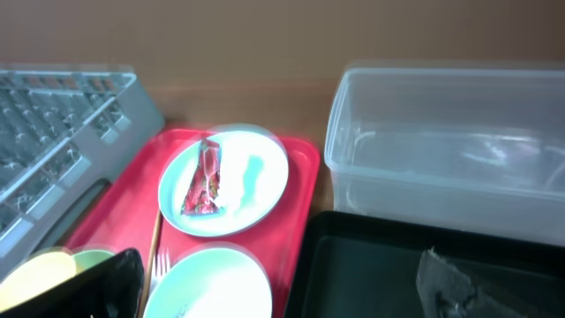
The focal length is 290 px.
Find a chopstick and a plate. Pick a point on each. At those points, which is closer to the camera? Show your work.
Chopstick: pixel (157, 220), depth ≈ 38.4 cm
Plate: pixel (214, 285), depth ≈ 30.1 cm
Comparison: 30.1 < 38.4
Closer to the camera: plate
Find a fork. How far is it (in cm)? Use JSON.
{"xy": [161, 263], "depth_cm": 34.2}
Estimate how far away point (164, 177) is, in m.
0.412
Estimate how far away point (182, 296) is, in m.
0.289
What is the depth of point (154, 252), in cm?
35.5
